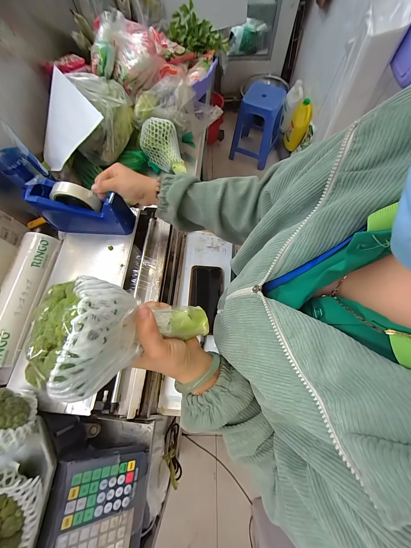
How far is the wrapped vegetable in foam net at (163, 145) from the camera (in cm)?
67.7
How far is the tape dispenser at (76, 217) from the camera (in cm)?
48.2
